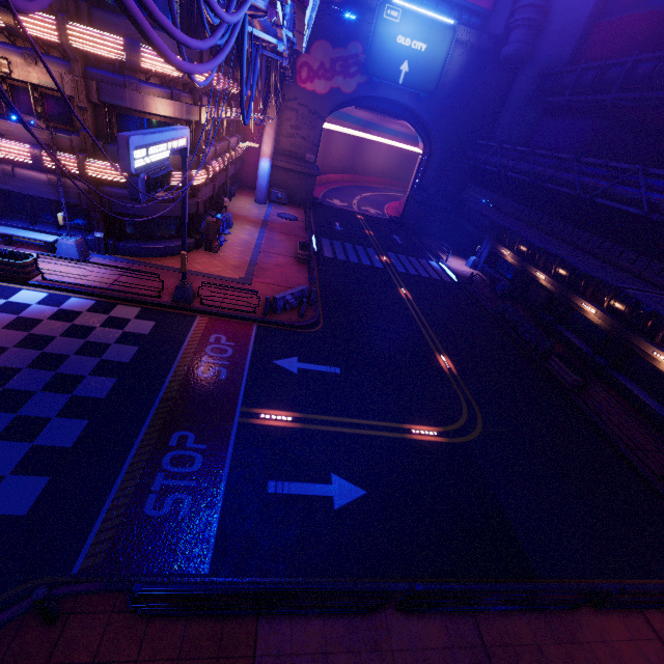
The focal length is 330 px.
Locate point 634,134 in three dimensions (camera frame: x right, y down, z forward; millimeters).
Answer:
(24951, -16306, 27391)

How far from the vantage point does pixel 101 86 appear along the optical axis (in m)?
14.0

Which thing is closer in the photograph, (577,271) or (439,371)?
(439,371)

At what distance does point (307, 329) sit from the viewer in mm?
16688

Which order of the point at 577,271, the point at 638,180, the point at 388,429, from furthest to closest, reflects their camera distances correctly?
the point at 577,271, the point at 638,180, the point at 388,429

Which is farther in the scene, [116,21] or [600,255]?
[600,255]

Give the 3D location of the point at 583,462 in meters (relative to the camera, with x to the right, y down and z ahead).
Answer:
(10.15, 5.25, 13.39)

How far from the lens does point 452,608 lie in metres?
7.70

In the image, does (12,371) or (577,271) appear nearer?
(12,371)

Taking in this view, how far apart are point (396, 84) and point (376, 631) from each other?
39.4 m

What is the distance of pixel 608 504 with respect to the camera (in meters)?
11.8

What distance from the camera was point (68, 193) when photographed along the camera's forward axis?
52.8ft

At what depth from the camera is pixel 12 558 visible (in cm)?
679

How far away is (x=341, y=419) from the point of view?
12.2 meters

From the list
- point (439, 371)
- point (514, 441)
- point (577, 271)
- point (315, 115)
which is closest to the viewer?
point (514, 441)

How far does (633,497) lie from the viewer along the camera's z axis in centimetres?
1243

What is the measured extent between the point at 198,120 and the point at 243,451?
664 inches

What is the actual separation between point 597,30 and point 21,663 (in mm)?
47723

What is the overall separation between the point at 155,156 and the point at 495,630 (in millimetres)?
15059

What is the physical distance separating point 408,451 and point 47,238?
1924 cm

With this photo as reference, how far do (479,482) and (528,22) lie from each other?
37.0 meters

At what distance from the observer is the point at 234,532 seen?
322 inches

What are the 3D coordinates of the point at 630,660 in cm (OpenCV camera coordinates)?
(697, 768, 776)
